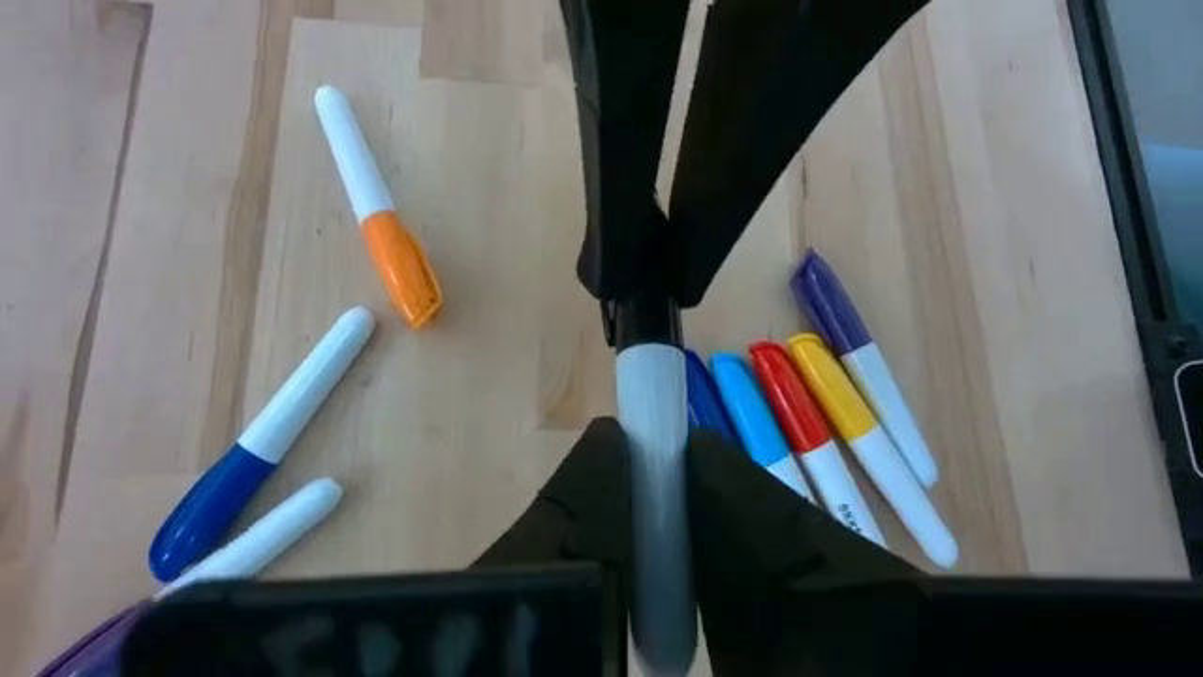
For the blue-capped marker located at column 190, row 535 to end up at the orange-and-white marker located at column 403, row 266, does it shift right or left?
right
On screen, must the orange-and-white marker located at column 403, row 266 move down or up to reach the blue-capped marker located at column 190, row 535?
down
